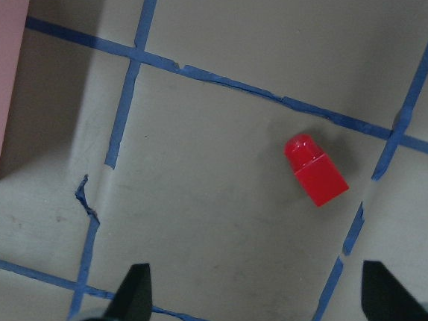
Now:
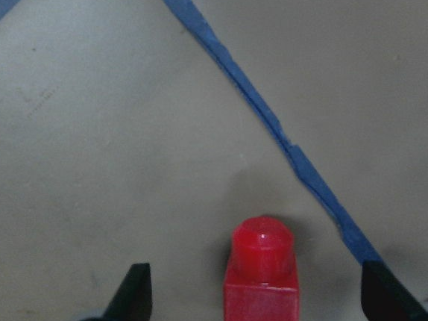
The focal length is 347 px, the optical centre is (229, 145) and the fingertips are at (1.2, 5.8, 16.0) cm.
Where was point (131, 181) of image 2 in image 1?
[224, 165]
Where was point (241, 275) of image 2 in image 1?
[298, 165]
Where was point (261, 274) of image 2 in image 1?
[306, 158]
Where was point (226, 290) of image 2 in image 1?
[297, 175]
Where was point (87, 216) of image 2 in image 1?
[215, 196]
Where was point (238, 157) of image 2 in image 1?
[263, 120]
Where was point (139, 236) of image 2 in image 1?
[244, 189]
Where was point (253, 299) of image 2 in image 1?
[310, 171]
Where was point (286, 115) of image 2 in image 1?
[270, 87]
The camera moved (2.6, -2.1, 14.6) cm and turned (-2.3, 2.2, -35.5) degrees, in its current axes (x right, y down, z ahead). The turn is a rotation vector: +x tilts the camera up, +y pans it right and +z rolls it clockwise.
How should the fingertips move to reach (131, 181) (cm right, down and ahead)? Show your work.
Match in image 1: (224, 165)
Lens distortion: small
Corrected for the turn = (224, 165) rotated by (2.3, -2.2, 35.5) degrees = (205, 141)
Shift in x = 205 - 131 = 74 px
Pixels from centre = 205 - 229 = -24 px
Depth = (focal length * move right - pixels from centre * move ahead) / shift = (347 * 2.6 - (-24) * 14.6) / 74 = (902.2 - (-350.4)) / 74 = 1252.6 / 74 = 16.9 cm
Right of the camera = (x - centre x) * depth / focal length = (131 - 229) * 16.9 / 347 = -4.8 cm
Down from the camera = (y - centre y) * depth / focal length = (181 - 145) * 16.9 / 347 = 1.8 cm
Offset = (right, down, depth) - fingertips = (-4.8, 1.8, 16.9) - (1.2, 5.8, 16.0) = (-6.0, -4.0, 0.9) cm
Would closing now pinch that exact spot? no
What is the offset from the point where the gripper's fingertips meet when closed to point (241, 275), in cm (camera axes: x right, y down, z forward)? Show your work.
Match in image 1: (298, 165)
Lens distortion: small
Corrected for the turn = (298, 165) rotated by (2.3, -2.2, 35.5) degrees = (265, 184)
Shift in y = 184 - 275 = -91 px
Pixels from centre = 184 - 145 = 39 px
Depth = (focal length * move down - pixels from centre * move ahead) / shift = (347 * (-2.1) - 39 * 14.6) / (-91) = (-728.7 - 569.4) / (-91) = -1298.1 / (-91) = 14.3 cm
Right of the camera = (x - centre x) * depth / focal length = (241 - 229) * 14.3 / 347 = 0.5 cm
Down from the camera = (y - centre y) * depth / focal length = (275 - 145) * 14.3 / 347 = 5.4 cm
Offset = (right, down, depth) - fingertips = (0.5, 5.4, 14.3) - (1.2, 5.8, 16.0) = (-0.7, -0.4, -1.7) cm
Would closing now pinch that exact spot? yes
